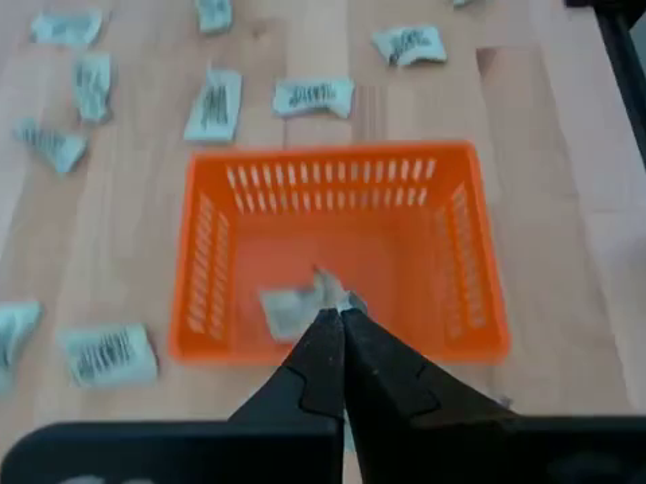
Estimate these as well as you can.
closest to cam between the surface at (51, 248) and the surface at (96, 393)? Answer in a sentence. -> It looks like the surface at (96, 393) is nearer.
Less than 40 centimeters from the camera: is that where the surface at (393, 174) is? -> yes
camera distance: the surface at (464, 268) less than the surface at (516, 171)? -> yes
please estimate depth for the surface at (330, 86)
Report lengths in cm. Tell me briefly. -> Depth: 31.6 centimeters.
